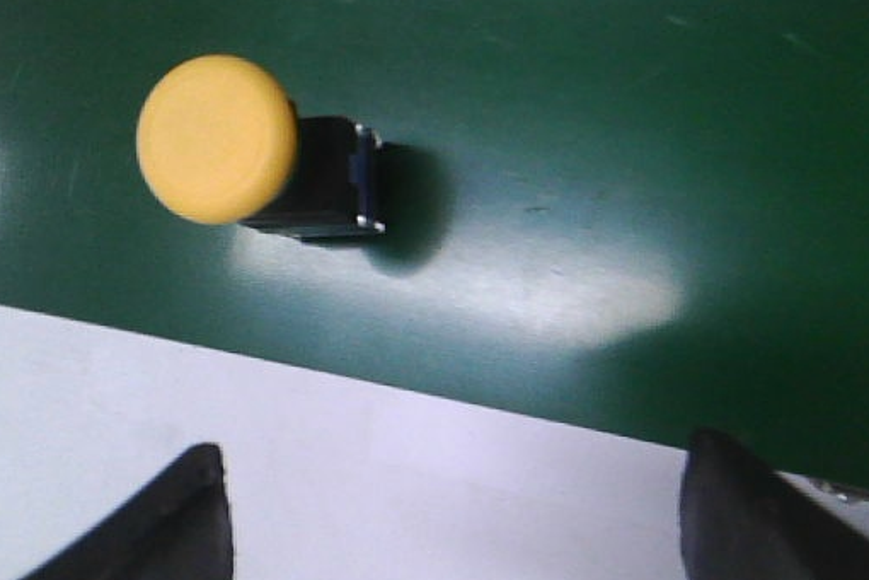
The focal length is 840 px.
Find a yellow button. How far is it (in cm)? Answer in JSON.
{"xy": [218, 137], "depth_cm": 18.1}
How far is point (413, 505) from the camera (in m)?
0.32
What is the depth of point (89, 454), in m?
0.35
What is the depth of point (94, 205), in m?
0.28
